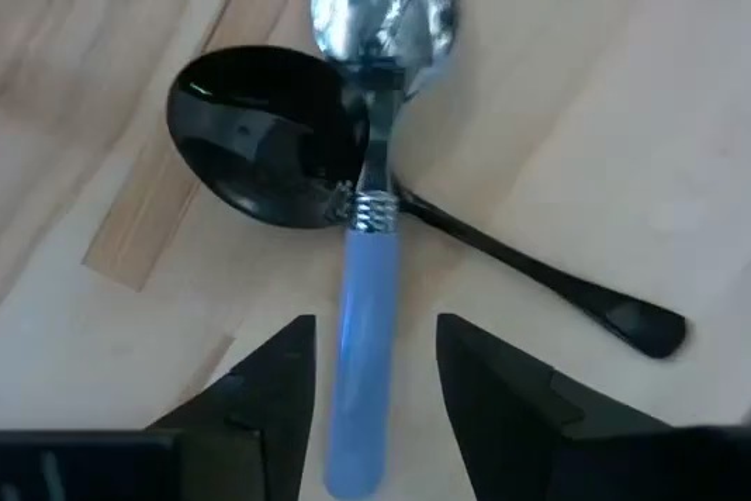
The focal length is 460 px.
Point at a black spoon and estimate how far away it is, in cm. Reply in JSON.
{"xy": [266, 110], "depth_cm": 10.0}
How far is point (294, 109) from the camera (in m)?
0.101
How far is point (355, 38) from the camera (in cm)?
10.0
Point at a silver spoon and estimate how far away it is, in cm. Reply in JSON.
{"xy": [384, 40], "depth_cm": 10.0}
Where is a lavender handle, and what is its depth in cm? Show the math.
Location: (356, 452)
Endpoints: (338, 363), (389, 368)
Size in pixels = √((389 - 338)² + (368 - 363)²) = 51 px
Actual size ≈ 1.4 cm
Depth = focal length · actual size / size in pixels = 460 · 1.4 / 51 = 12.6 cm
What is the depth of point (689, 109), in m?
0.131
